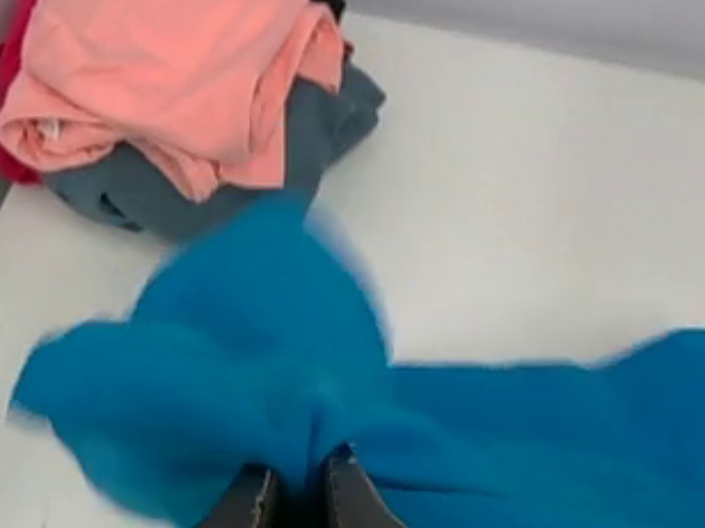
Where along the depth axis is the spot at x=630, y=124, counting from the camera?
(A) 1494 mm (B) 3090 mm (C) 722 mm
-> C
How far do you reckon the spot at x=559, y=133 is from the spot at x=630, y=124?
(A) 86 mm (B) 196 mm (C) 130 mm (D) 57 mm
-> D
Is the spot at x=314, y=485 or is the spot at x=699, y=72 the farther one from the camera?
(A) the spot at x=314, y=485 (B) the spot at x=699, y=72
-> B
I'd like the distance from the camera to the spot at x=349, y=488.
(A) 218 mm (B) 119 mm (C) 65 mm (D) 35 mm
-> B
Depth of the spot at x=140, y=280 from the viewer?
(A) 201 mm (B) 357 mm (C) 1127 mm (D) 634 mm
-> D
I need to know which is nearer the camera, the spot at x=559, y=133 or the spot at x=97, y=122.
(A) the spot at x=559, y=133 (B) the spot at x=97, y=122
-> B
